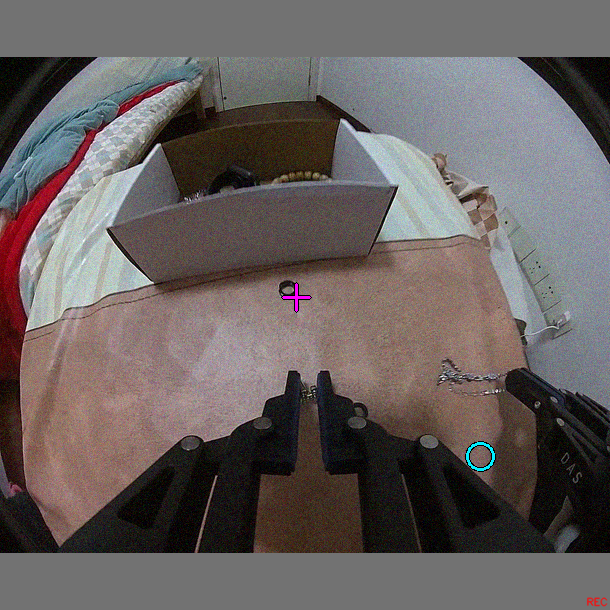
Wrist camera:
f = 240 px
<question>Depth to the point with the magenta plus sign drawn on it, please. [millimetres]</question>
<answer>about 160 millimetres</answer>
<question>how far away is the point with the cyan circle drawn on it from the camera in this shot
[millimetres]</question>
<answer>about 115 millimetres</answer>
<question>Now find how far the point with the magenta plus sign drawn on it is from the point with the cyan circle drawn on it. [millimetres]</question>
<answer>about 188 millimetres</answer>
